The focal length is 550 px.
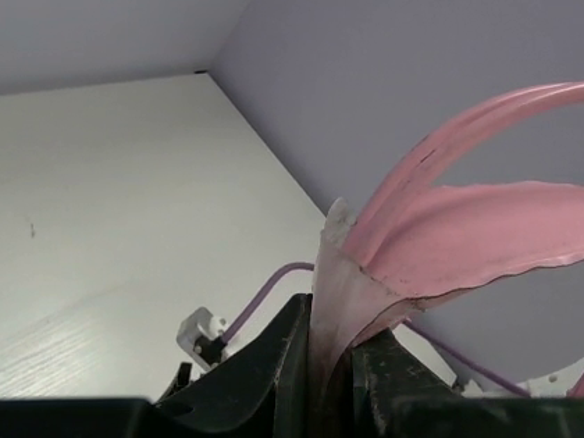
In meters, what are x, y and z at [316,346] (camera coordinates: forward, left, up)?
(0.115, -0.005, -0.027)

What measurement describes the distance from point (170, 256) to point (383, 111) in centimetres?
39.6

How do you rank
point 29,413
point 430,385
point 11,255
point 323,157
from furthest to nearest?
point 323,157, point 11,255, point 430,385, point 29,413

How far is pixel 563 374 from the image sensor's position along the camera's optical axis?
422 millimetres

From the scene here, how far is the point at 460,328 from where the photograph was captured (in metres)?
0.90

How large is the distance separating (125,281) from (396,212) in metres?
0.58

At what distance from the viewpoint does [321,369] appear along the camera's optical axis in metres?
0.11

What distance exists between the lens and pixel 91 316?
610 millimetres

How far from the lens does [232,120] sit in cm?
97.7

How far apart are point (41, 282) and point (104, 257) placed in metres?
0.08

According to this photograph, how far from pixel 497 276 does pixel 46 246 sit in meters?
0.60

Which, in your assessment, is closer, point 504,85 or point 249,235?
point 504,85

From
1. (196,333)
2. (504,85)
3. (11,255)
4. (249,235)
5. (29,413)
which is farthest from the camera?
(249,235)

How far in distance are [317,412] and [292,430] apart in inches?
0.92

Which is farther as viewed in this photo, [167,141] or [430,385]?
[167,141]

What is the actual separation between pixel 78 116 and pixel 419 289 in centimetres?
75.1

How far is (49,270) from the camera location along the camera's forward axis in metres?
0.62

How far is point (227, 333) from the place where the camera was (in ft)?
1.45

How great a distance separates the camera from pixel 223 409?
0.247ft

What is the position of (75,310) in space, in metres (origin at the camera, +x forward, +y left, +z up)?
(0.605, 0.230, -0.099)

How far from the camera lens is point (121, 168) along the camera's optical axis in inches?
30.08

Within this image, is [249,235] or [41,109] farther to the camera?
[249,235]

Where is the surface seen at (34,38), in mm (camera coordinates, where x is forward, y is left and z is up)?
(696, 305, 214)
